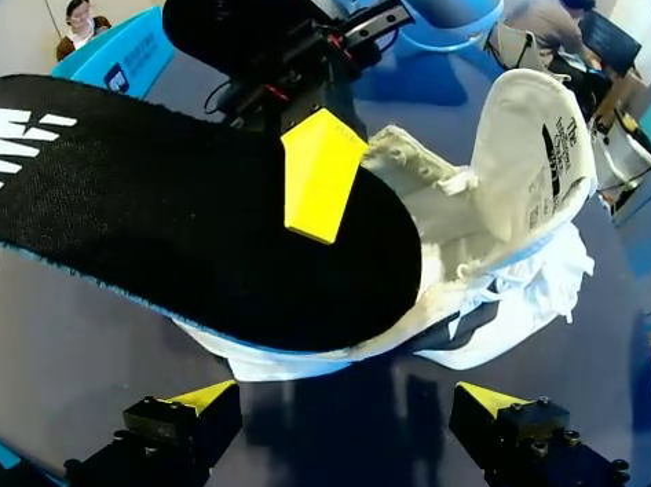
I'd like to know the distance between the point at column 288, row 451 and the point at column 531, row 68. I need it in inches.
About 80.7in
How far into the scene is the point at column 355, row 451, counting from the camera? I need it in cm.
About 15.7cm
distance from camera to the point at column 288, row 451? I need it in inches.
About 6.2in
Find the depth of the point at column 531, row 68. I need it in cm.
About 119.6cm
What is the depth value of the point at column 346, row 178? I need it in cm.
About 9.3cm
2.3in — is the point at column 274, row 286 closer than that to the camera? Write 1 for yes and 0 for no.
0
